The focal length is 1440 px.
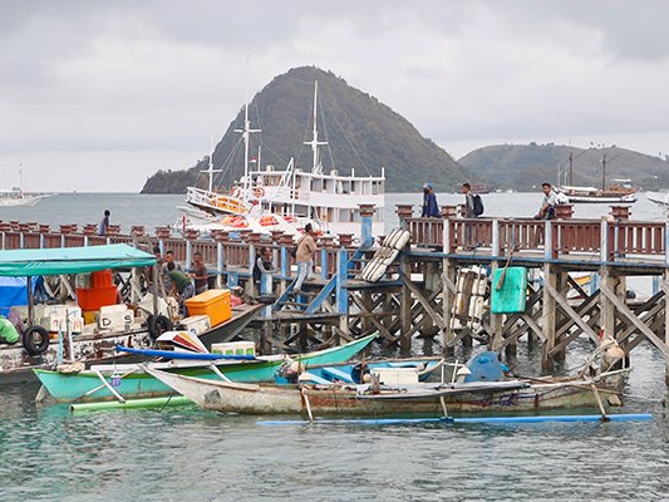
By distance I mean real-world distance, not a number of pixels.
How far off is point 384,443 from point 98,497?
5.13m

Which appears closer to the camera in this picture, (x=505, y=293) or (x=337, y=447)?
(x=337, y=447)

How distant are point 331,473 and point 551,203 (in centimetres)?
1163

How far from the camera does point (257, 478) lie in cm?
2029

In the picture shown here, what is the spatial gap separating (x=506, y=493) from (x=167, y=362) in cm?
900

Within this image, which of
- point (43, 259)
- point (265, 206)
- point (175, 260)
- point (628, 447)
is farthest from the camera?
point (265, 206)

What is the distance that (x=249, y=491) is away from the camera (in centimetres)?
1965

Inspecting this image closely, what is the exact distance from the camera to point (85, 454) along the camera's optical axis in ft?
72.0

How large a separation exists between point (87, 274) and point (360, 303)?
7107 mm

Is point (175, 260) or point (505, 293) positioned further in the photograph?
point (175, 260)

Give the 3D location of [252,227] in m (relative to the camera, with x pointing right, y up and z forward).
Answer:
(-3.45, 0.98, 60.78)

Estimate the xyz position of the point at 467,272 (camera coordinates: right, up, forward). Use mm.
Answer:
(2864, -473, 31012)

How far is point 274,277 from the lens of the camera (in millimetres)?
36925

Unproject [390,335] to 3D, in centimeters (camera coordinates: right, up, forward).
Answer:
(137, -205, 3492)

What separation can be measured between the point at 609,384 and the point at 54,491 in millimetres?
10242

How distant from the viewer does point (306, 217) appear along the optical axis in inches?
2485

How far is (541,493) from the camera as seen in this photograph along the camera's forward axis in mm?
19511

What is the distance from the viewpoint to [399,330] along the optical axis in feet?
115

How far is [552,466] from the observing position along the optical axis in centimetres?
2112

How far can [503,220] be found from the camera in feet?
99.5

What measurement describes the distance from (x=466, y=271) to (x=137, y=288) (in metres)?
8.81

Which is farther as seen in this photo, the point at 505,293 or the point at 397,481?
the point at 505,293

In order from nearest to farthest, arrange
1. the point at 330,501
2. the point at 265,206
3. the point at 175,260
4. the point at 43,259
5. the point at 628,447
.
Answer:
1. the point at 330,501
2. the point at 628,447
3. the point at 43,259
4. the point at 175,260
5. the point at 265,206
